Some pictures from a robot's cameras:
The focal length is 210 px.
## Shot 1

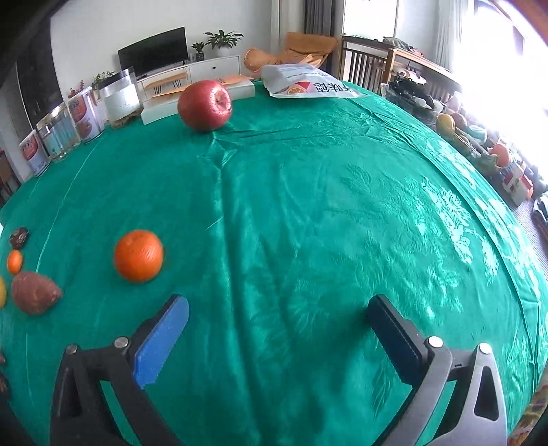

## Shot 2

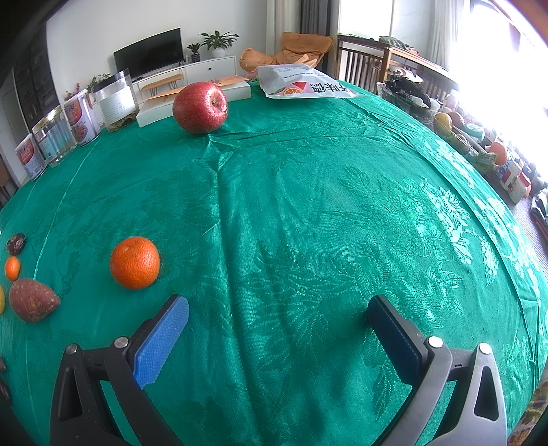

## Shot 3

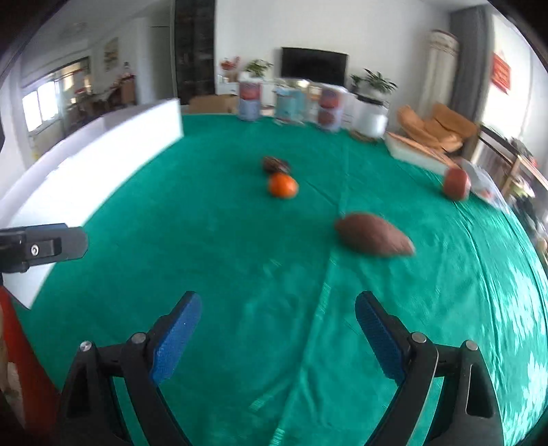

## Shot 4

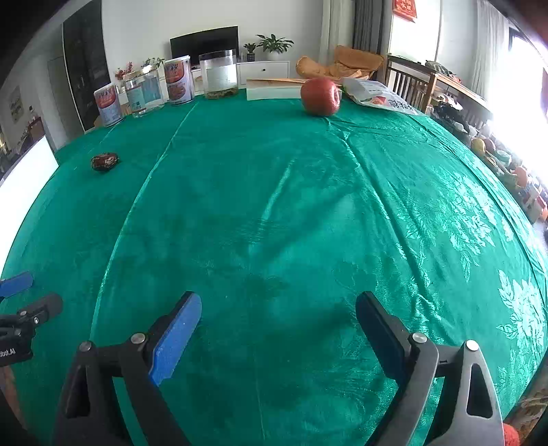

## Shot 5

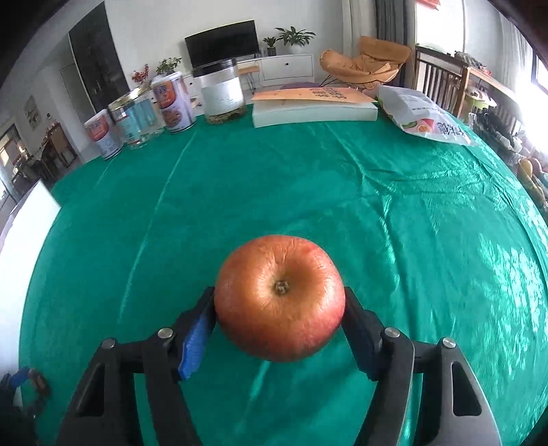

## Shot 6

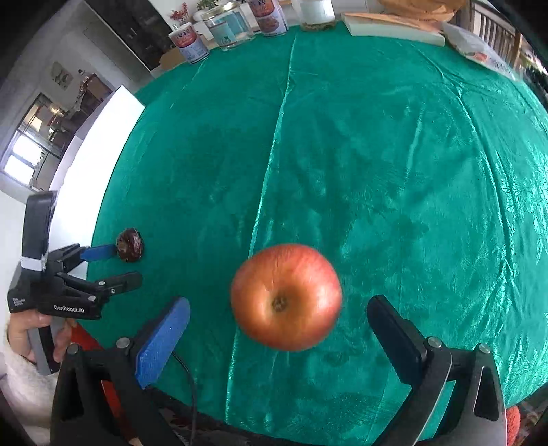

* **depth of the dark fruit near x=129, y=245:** 7.9 inches.
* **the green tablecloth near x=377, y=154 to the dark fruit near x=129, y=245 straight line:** 10.8 inches.
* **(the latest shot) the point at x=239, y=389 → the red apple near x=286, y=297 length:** 4.3 inches.
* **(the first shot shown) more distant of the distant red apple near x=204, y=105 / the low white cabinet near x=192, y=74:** The low white cabinet.
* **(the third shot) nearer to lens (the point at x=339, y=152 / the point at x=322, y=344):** The point at x=322, y=344.
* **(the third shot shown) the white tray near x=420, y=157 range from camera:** 14.8 inches.
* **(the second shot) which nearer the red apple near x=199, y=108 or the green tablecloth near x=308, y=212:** The green tablecloth.
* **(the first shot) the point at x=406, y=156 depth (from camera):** 8.1 inches.
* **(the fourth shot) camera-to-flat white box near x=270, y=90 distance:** 13.9 inches.
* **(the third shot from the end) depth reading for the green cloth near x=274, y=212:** 6.5 inches.
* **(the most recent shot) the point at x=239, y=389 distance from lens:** 5.5 inches.
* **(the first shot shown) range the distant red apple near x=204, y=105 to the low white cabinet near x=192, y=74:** 99.2 inches.
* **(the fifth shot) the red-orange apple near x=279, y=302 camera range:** 3.3 inches.
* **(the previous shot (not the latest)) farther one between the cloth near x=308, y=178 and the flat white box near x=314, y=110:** The flat white box.
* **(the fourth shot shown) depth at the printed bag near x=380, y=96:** 12.9 inches.
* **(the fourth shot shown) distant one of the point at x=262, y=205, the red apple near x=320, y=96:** The red apple near x=320, y=96.
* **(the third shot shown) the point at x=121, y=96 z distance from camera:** 94.3 inches.
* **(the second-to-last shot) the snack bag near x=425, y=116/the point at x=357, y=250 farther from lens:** The snack bag near x=425, y=116.
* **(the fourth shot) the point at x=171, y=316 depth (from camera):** 3.4 inches.
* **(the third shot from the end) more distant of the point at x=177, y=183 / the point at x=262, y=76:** The point at x=262, y=76.
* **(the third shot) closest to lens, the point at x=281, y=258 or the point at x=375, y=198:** The point at x=281, y=258.
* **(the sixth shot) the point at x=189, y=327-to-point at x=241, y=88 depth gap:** 3.5 inches.
